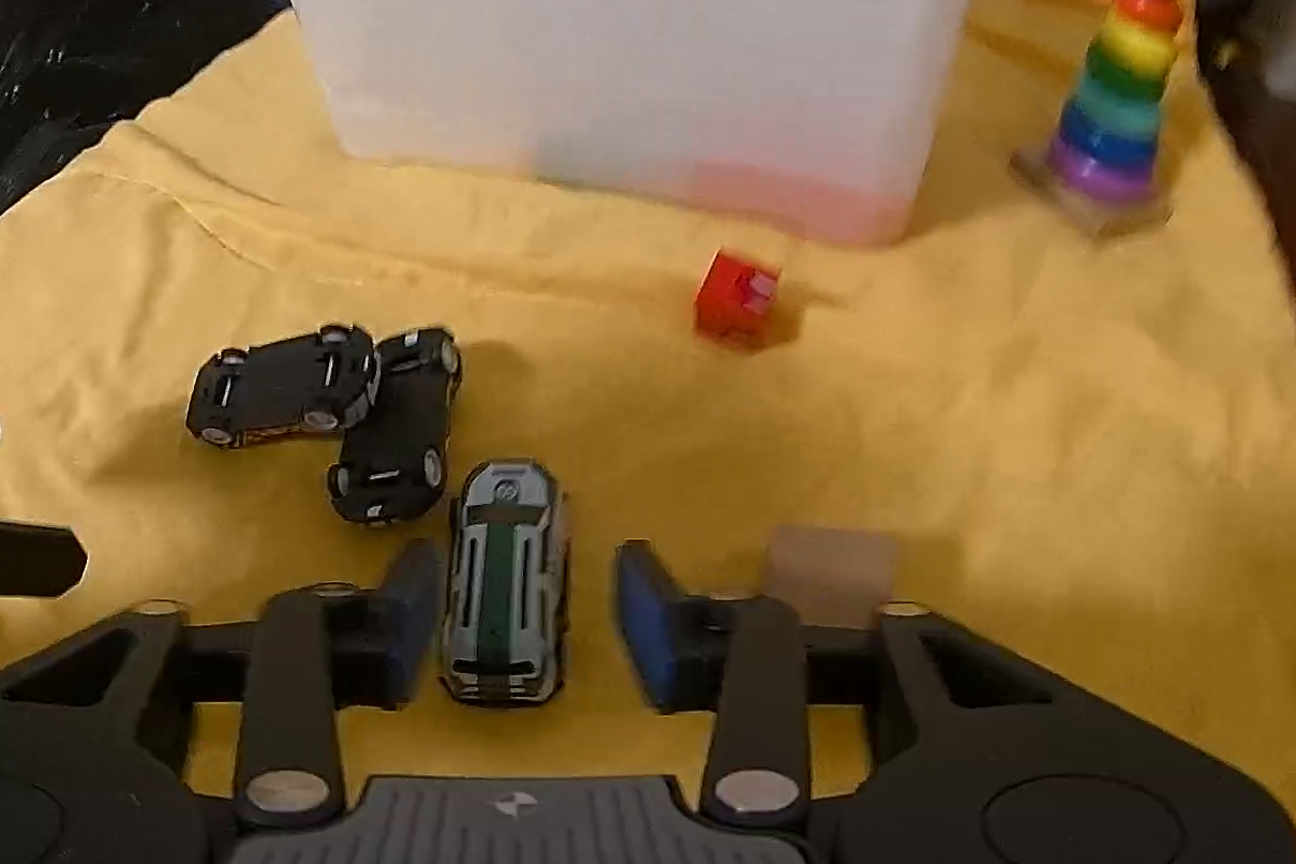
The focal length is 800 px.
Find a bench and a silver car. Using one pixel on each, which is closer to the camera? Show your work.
Bench: pixel (1021, 466), depth ≈ 19.4 cm
Silver car: pixel (506, 584), depth ≈ 14.6 cm
Compare the depths: 14.6 < 19.4
Answer: silver car
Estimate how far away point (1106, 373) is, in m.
0.20
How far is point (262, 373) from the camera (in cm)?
23.0
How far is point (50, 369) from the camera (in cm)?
26.2
